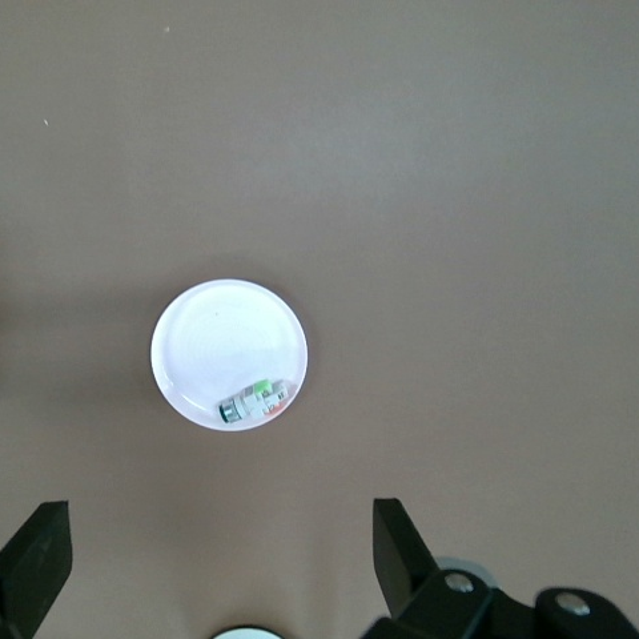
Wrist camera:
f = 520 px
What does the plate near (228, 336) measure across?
18.4 centimetres.
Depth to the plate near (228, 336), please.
61.7 centimetres.
